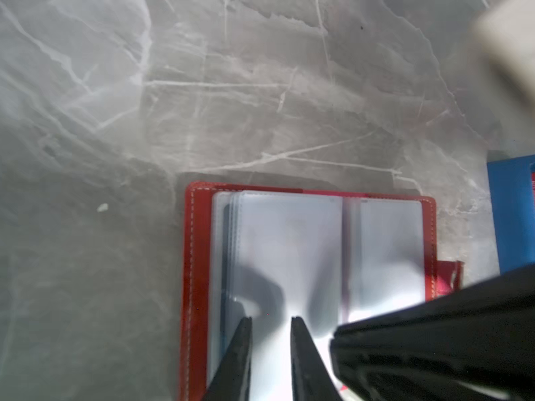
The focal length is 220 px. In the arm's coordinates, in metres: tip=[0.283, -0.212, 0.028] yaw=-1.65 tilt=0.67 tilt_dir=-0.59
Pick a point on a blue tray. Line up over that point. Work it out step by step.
Blue tray: pixel (513, 215)
Spot straight below the gripper: (272, 331)
Error right in the picture ≈ 0.211 m
Error up in the picture ≈ 0.050 m
Picture right, in the arm's axes = (cos(yaw), sin(yaw)) = (cos(-1.65), sin(-1.65)) = (-0.079, -0.997)
Picture up, in the arm's axes = (-sin(yaw), cos(yaw)) = (0.997, -0.079)
Move = error right · picture right + error up · picture up = 0.211 · (-0.079, -0.997) + 0.050 · (0.997, -0.079) = (0.033, -0.214) m
Target = tip + move = (0.283, -0.212) + (0.033, -0.214) = (0.316, -0.426) m
Length of the move = √(0.033² + (-0.214)²) = 0.217 m
Lined up to begin with (within 0.02 m)? 0.217 ≥ 0.02, so no
